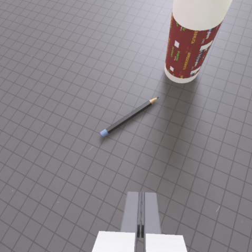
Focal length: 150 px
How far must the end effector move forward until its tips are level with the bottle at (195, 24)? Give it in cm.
~7.4 centimeters
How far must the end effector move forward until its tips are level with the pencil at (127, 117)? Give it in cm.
~14.1 centimeters
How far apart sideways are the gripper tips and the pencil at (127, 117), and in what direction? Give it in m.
0.027 meters to the left
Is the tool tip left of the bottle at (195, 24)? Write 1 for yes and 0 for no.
1
